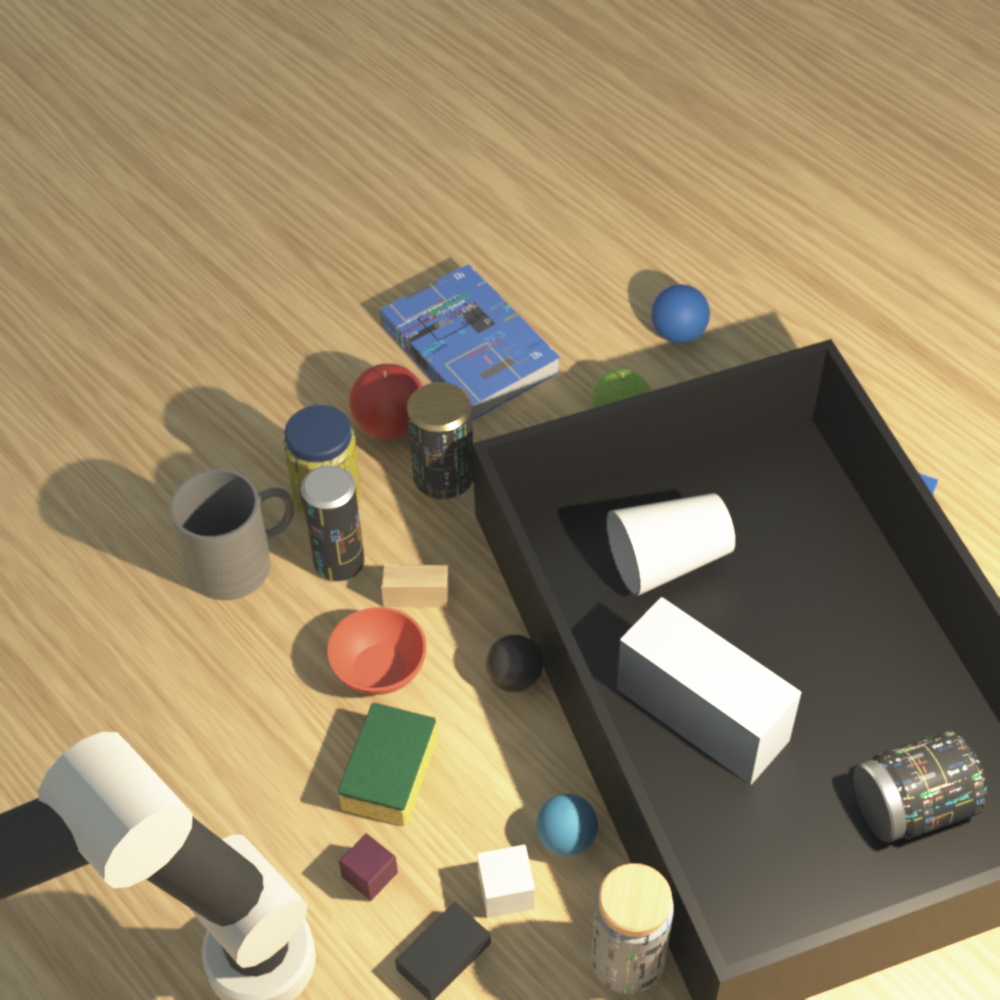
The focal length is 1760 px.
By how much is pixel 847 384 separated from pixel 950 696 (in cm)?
33.5

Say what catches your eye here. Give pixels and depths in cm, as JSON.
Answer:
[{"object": "ball", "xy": [567, 824], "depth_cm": 158.6}, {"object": "jar", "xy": [920, 787], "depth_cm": 157.4}]

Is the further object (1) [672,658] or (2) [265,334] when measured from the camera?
(2) [265,334]

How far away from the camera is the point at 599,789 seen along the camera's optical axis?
166.1 centimetres

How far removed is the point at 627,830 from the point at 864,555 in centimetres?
42.3

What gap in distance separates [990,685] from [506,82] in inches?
40.95

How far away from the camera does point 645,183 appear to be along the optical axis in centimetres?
216.8

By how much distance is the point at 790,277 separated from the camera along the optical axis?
6.787 feet

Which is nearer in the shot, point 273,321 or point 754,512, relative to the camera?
point 754,512

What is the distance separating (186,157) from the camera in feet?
7.24

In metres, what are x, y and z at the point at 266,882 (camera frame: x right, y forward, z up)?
(-0.191, 1.441, -0.313)

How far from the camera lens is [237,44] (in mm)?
2340

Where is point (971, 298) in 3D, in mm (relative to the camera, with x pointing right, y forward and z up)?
(547, 2045, 234)

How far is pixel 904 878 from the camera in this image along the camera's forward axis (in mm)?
1605

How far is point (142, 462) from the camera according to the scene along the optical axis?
191.3cm

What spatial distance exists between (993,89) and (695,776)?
1.09 metres

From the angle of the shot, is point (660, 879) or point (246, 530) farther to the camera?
point (246, 530)

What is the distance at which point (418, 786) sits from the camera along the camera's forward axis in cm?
165.9
